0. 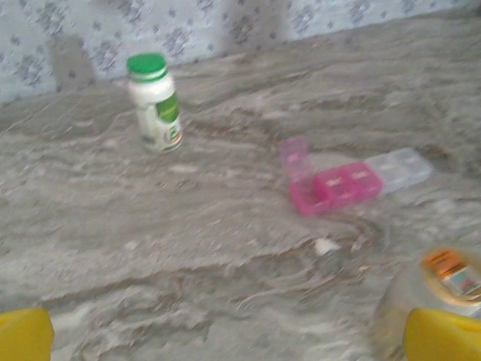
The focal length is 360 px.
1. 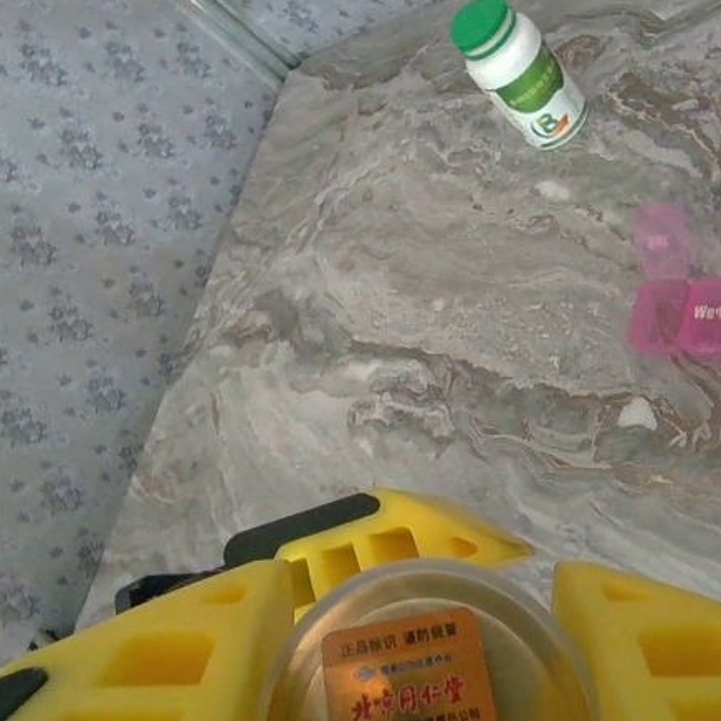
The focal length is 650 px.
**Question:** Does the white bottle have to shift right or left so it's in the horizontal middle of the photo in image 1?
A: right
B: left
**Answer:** B

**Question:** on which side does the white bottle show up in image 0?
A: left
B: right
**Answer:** A

